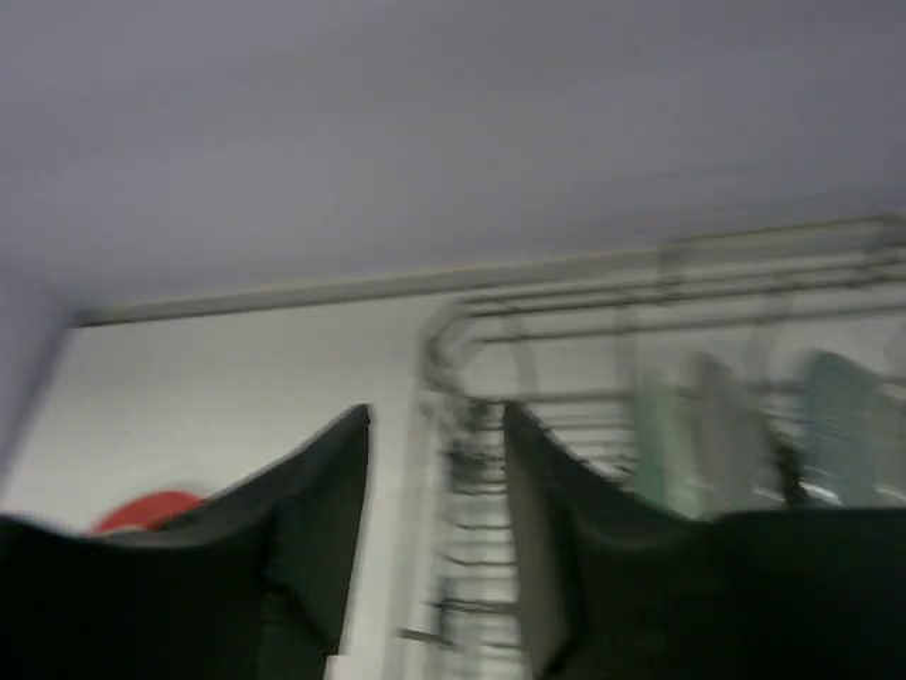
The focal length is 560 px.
how far is the dish rack @ x=566, y=305 off the gripper centerline, left or right? If it isn't there, say 'skip'. -> right by 4.7 in
Distance from the jaw tips to the mint green plate @ x=667, y=432 along the approach axis? If it isn't there, say 'skip'. -> ~6.7 in
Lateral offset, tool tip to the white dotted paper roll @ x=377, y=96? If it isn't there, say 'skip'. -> skip
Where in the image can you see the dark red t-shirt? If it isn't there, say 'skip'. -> skip
